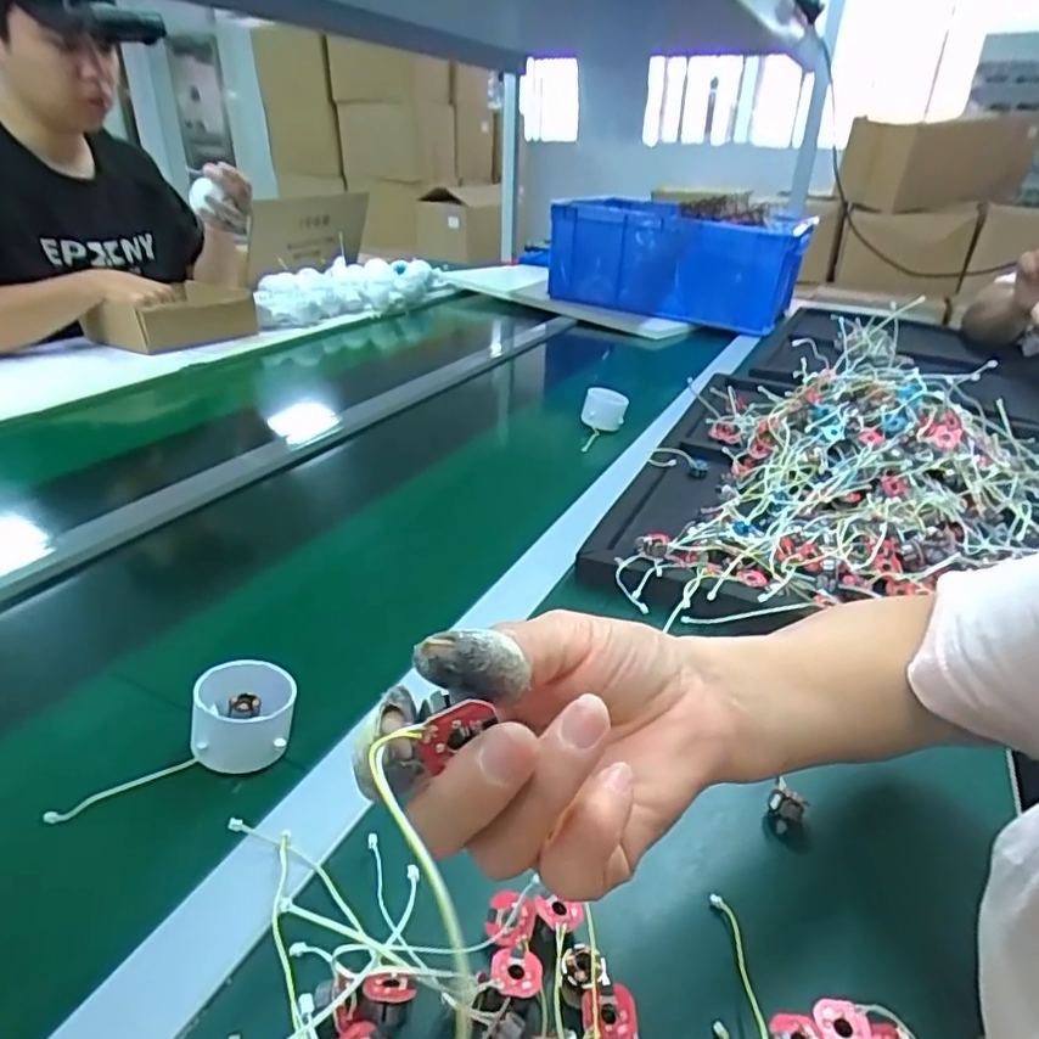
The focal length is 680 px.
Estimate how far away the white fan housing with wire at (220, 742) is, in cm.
35.6
